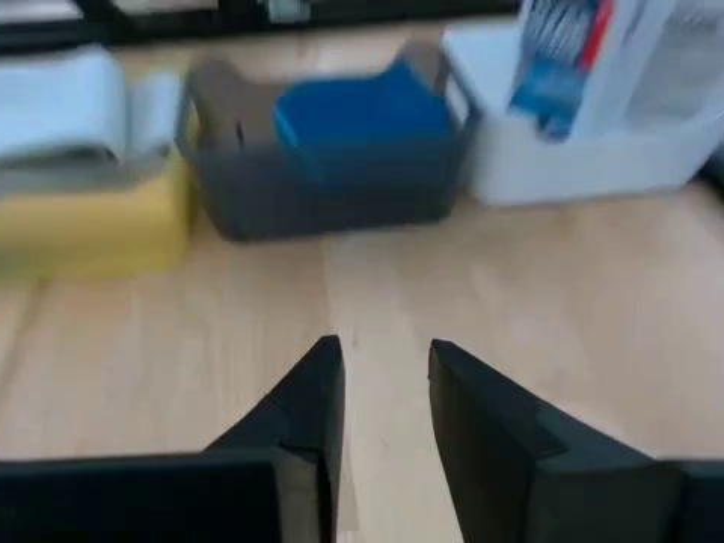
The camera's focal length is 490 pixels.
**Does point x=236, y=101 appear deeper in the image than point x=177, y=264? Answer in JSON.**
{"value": true}

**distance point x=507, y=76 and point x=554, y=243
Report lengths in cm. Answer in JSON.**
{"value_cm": 12.2}

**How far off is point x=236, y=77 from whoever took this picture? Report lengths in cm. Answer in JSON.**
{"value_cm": 38.2}

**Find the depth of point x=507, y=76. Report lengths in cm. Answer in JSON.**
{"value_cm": 34.6}

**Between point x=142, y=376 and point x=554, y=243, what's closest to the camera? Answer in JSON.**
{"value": "point x=142, y=376"}

